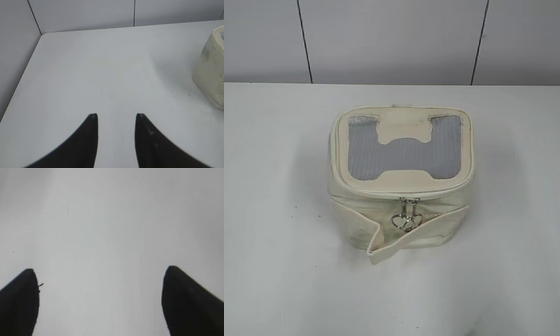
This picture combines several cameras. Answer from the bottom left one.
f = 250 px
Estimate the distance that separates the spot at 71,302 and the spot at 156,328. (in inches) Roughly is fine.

5 inches

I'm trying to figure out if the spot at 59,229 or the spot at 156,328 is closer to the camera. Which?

the spot at 156,328

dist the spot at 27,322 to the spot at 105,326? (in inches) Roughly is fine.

9 inches

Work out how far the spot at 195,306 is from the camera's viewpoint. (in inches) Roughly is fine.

3 inches

